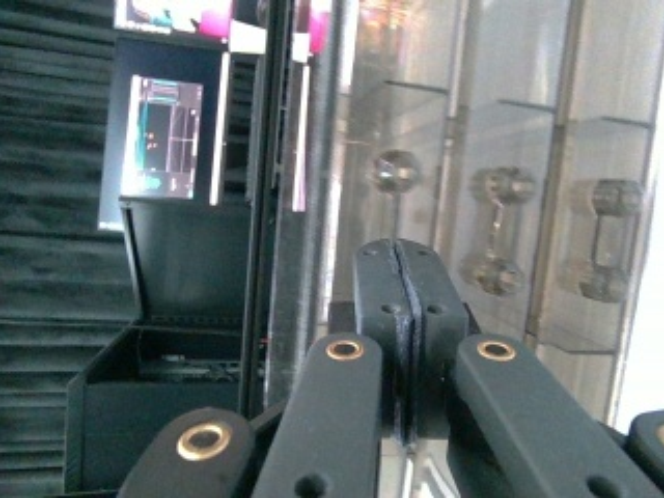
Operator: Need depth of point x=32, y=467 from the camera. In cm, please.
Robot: 174.9
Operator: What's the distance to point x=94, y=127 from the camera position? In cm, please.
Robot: 165.8
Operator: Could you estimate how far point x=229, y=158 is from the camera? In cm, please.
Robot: 157.6
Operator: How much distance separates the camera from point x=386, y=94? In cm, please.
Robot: 9.4
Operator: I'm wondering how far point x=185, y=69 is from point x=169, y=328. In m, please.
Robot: 0.813
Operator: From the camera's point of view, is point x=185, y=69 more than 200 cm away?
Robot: no
